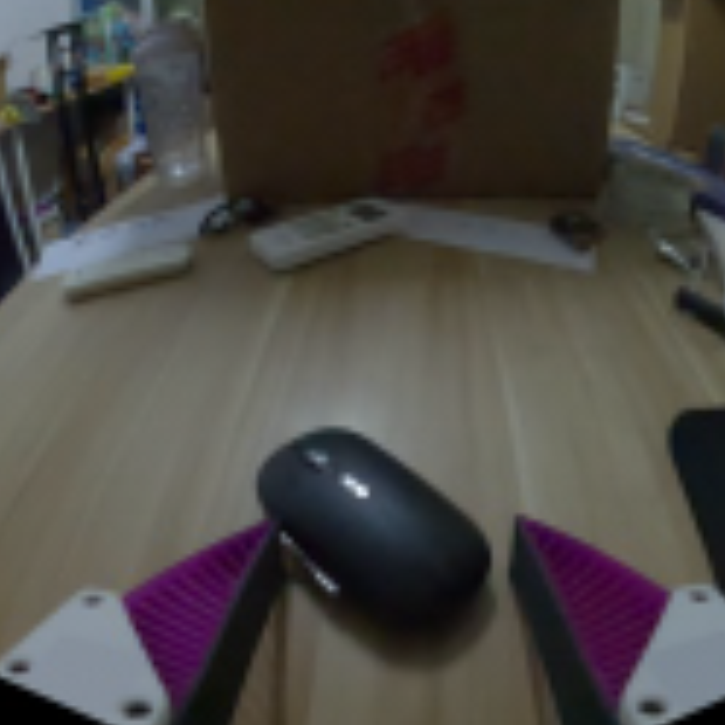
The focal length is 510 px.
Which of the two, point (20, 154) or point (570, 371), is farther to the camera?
point (20, 154)

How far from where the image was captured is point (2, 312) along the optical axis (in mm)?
367

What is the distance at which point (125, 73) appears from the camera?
239.7cm

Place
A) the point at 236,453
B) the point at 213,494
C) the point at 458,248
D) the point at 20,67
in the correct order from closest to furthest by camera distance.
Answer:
1. the point at 213,494
2. the point at 236,453
3. the point at 458,248
4. the point at 20,67

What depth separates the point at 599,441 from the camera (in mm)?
239

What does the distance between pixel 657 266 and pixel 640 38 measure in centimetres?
369.5

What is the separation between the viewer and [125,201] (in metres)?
0.561

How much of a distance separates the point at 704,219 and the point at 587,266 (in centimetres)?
19.7

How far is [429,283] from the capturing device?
368 millimetres

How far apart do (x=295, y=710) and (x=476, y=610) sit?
0.254 feet

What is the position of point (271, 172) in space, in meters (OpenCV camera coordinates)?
(-0.091, -0.187, 0.478)

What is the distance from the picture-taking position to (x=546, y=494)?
8.54 inches

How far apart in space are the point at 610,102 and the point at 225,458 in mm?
489

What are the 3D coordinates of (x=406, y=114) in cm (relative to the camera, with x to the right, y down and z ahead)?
(4.0, -23.4, 44.2)

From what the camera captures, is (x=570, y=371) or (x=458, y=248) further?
(x=458, y=248)

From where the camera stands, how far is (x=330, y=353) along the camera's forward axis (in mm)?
305

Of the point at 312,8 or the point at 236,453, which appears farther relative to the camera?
the point at 312,8

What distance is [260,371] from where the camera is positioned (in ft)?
0.965

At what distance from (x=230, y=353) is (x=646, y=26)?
3971 millimetres

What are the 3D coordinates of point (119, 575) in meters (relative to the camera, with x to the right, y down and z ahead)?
(-0.104, 0.092, 0.186)

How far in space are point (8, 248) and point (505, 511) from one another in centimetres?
237.4

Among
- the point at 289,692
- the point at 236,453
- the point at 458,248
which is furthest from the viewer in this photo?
the point at 458,248

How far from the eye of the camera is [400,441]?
0.248 metres
